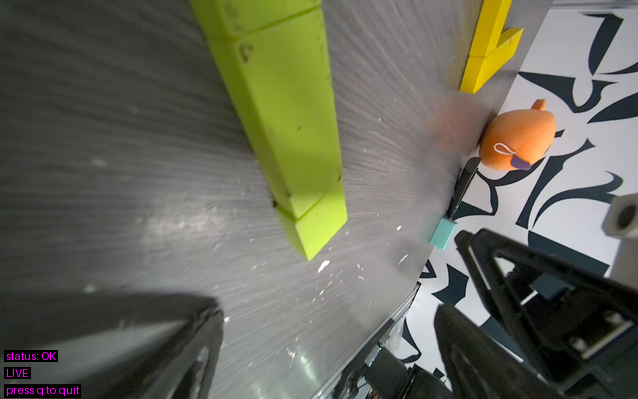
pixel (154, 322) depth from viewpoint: 76 millimeters.
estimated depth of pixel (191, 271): 79 millimeters.
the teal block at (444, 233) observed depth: 481 millimeters.
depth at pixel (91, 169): 50 millimeters.
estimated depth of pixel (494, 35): 197 millimeters.
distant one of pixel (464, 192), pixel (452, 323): Pixel (464, 192).
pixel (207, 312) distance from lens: 89 millimeters.
